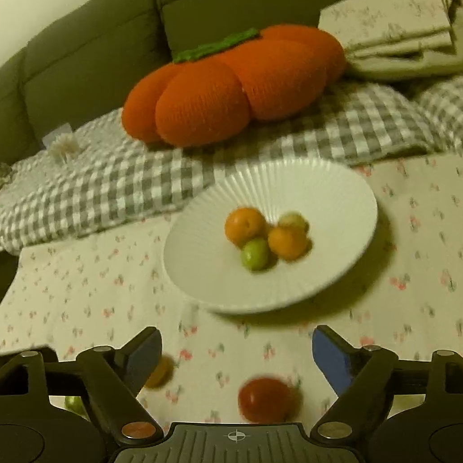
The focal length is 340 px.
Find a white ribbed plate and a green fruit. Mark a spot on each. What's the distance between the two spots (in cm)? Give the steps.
White ribbed plate: at (338, 204), depth ~ 32.1 cm
Green fruit: at (255, 252), depth ~ 31.0 cm
Offset across the image ~ 9.6 cm
Depth offset = 32.1 - 31.0 = 1.1 cm
Total distance = sqrt(offset across the image**2 + depth offset**2) = sqrt(9.6**2 + 1.1**2) = 9.7 cm
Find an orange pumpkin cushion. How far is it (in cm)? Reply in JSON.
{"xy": [205, 101], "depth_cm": 38.2}
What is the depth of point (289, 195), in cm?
36.7
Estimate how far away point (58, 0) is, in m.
0.851
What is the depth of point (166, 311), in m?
0.324
